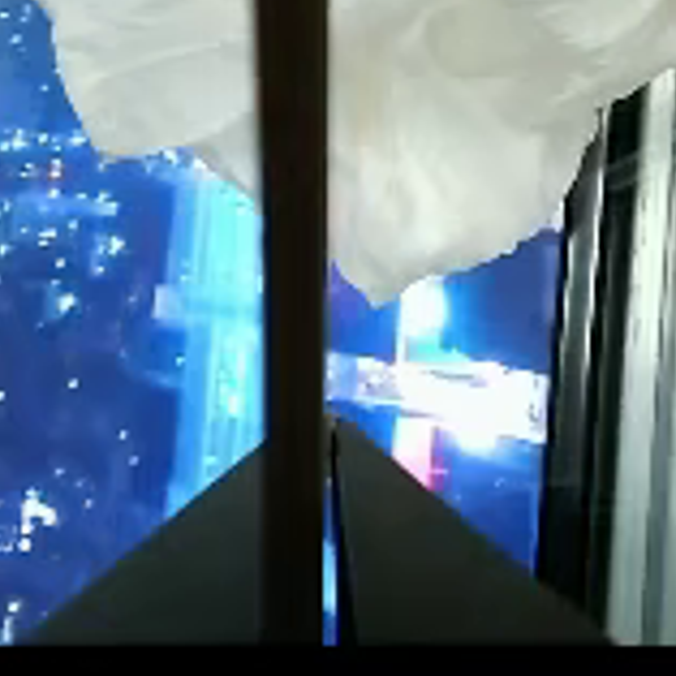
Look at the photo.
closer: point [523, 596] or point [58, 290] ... point [523, 596]
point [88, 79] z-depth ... 0.425 m
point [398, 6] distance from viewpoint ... 0.410 m
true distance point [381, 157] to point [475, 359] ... 0.096 m
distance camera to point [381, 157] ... 0.406 m
